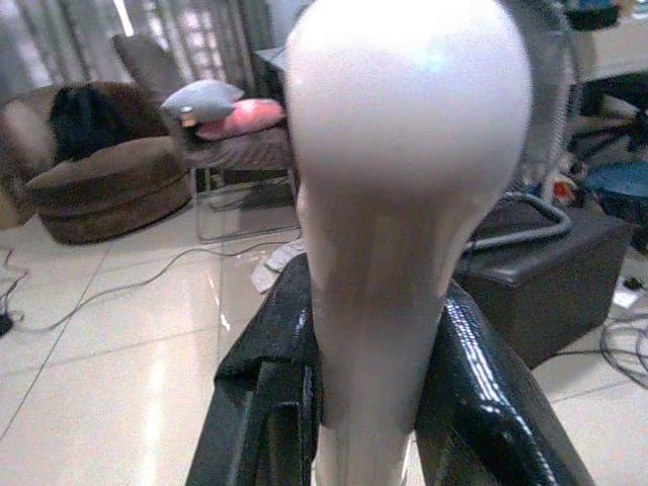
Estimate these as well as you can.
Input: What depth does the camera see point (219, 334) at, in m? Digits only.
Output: 1.093
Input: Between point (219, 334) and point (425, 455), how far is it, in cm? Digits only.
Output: 109.0
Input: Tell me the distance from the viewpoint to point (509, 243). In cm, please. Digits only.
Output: 81.9
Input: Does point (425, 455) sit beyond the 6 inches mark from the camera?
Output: No
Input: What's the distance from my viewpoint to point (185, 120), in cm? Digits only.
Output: 132.4
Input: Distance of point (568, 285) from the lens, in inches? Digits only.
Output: 32.5
